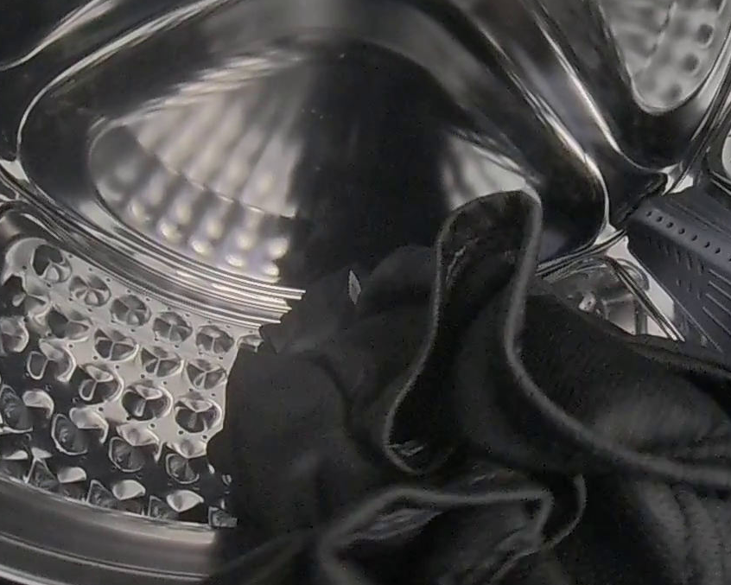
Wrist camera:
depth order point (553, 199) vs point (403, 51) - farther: Point (553, 199)
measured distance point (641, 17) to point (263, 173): 24.4 cm
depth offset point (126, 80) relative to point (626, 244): -3.9 cm
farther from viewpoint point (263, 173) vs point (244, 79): Point (263, 173)
